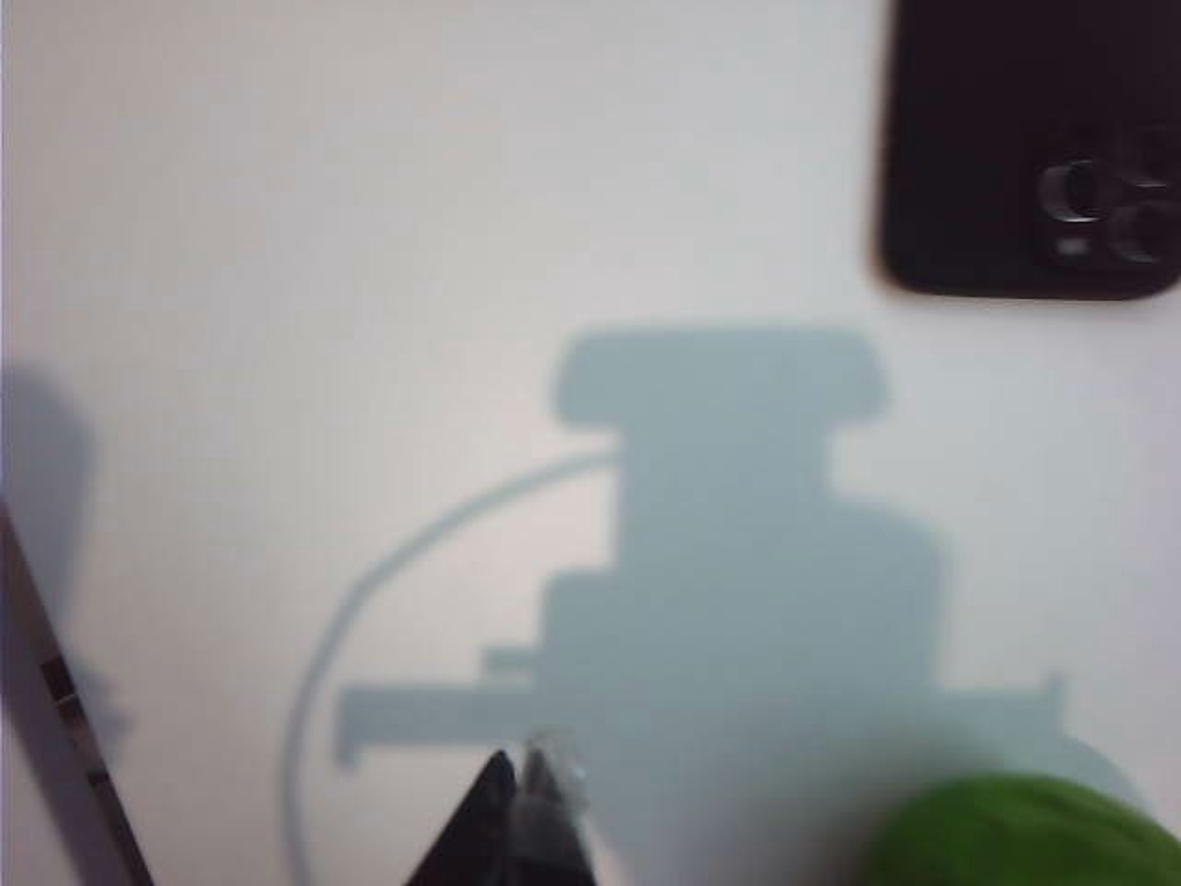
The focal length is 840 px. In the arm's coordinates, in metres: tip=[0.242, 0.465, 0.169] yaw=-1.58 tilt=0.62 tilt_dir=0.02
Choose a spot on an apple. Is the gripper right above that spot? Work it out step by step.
Apple: pixel (1025, 837)
Going straight down, the gripper lands at: (584, 614)
Offset right in the picture ≈ 0.093 m
Offset up in the picture ≈ -0.037 m
Picture right, in the arm's axes = (cos(yaw), sin(yaw)) = (cos(-1.58), sin(-1.58)) = (-0.009, -1.000)
Picture up, in the arm's axes = (-sin(yaw), cos(yaw)) = (1.000, -0.009)
Move = offset right · picture right + offset up · picture up = 0.093 · (-0.009, -1.000) + (-0.037) · (1.000, -0.009) = (-0.038, -0.093) m
Target = tip + move = (0.242, 0.465) + (-0.038, -0.093) = (0.204, 0.372) m
Distance to move = √((-0.038)² + (-0.093)²) = 0.100 m
Lined up (within 0.02 m)? 0.100 ≥ 0.02, so no
